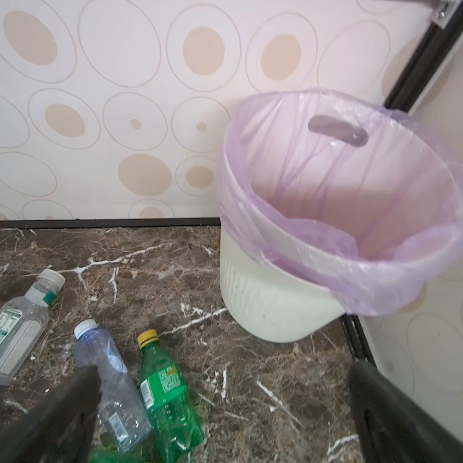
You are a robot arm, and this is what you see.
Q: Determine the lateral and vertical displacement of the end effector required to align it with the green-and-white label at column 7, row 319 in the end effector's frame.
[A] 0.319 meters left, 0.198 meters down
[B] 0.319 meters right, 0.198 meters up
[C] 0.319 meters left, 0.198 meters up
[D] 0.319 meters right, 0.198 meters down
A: A
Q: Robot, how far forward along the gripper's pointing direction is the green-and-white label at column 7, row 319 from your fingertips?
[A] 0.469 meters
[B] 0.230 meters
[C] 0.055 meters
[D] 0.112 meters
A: B
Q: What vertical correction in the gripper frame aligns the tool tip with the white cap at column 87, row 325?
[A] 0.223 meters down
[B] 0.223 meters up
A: A
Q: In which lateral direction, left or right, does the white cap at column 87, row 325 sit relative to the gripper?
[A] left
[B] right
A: A
